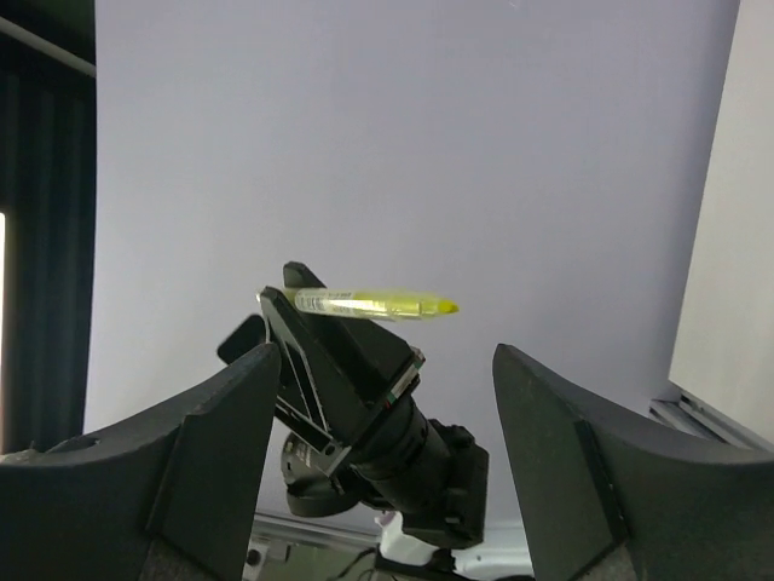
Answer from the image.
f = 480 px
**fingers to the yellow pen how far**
0.8 inches

